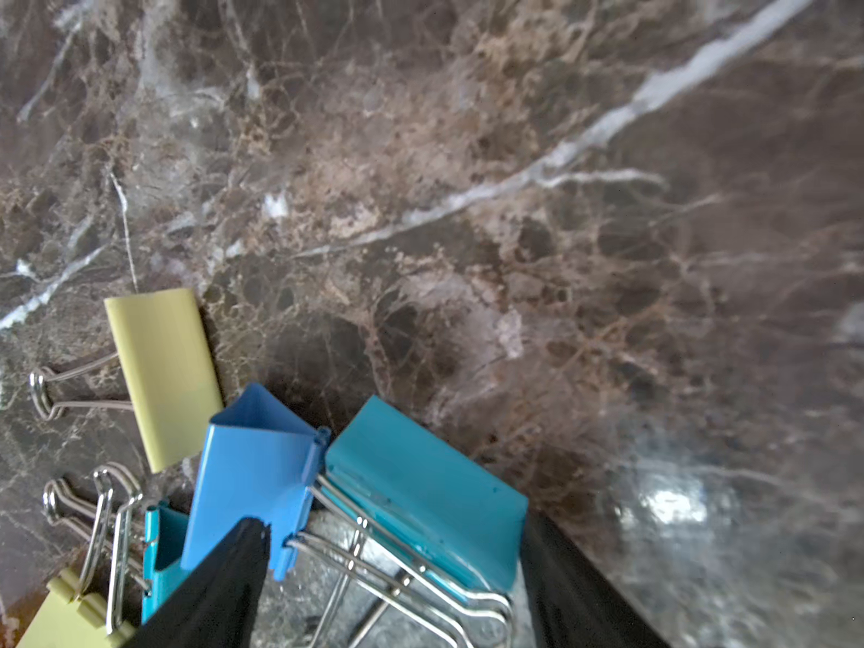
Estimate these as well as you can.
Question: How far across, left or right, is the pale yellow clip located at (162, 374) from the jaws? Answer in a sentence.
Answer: Centering the tool tip on the pale yellow clip located at (162, 374) calls for a sideways translation of 71 millimetres to the left.

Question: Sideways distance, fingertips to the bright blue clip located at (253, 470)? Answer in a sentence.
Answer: The lateral move that lines the hand up with the bright blue clip located at (253, 470) is 38 millimetres to the left.

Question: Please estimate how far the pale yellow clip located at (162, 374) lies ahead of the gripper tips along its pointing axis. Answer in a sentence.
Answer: Counting only the direction the gripper points, the pale yellow clip located at (162, 374) is ahead of the jaw tips by 33 millimetres.

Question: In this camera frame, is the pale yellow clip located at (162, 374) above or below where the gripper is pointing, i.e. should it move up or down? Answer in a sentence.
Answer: To point straight at the pale yellow clip located at (162, 374), the robot's hand shifts in its camera picture up.

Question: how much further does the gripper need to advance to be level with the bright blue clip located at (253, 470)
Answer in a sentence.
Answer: To be level with the bright blue clip located at (253, 470), the gripper must still advance 12 millimetres.

